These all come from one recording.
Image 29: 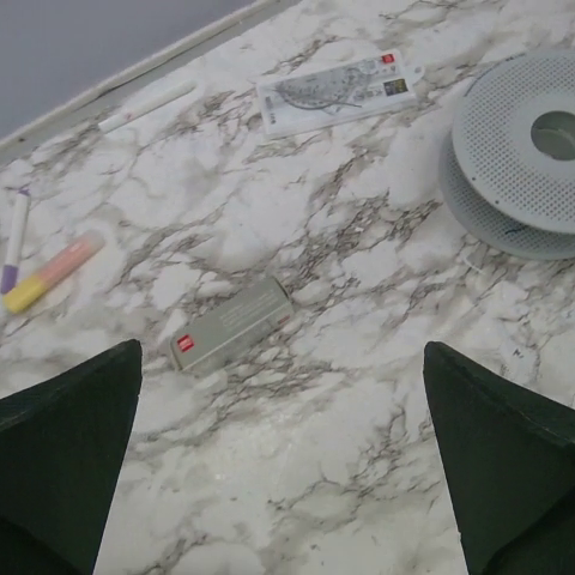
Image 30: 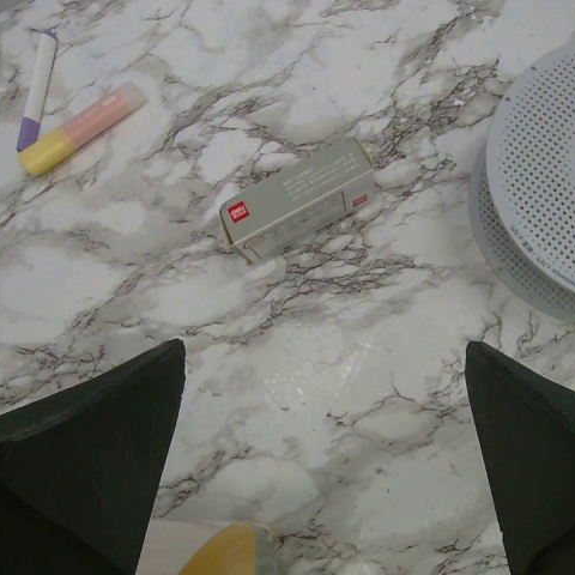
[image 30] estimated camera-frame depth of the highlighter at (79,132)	0.404 metres
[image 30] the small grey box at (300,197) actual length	0.117 metres
